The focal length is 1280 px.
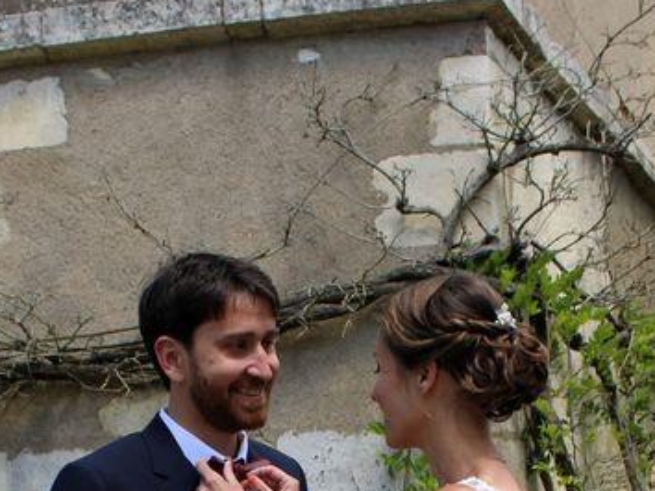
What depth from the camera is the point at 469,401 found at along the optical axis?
2169 mm

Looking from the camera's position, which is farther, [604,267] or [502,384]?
[604,267]

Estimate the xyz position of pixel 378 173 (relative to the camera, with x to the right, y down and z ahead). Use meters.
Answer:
(0.15, -0.21, 3.73)

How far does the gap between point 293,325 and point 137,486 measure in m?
1.57

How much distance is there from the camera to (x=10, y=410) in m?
3.96

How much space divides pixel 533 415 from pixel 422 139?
0.88m

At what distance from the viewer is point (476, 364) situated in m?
2.11

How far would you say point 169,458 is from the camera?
89.5 inches

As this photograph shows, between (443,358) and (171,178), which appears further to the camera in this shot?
(171,178)

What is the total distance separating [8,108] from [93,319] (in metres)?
0.72

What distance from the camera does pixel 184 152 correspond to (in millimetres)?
3885

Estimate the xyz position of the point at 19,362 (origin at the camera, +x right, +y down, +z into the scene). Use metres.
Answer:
(-0.93, 0.35, 3.85)

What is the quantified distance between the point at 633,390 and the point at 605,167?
1.03 meters

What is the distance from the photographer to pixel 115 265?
3.91 m

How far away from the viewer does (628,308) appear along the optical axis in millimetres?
4440

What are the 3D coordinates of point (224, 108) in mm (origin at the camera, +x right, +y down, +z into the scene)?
(-309, -412, 3873)

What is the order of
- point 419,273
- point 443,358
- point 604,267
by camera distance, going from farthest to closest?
point 604,267 → point 419,273 → point 443,358

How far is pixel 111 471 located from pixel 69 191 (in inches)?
74.5

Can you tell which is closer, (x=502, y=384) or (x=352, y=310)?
(x=502, y=384)

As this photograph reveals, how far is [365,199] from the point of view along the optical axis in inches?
147

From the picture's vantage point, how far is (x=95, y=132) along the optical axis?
3.95 meters

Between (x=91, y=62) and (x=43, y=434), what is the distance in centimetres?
116

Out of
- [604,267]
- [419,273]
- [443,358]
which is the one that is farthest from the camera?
[604,267]
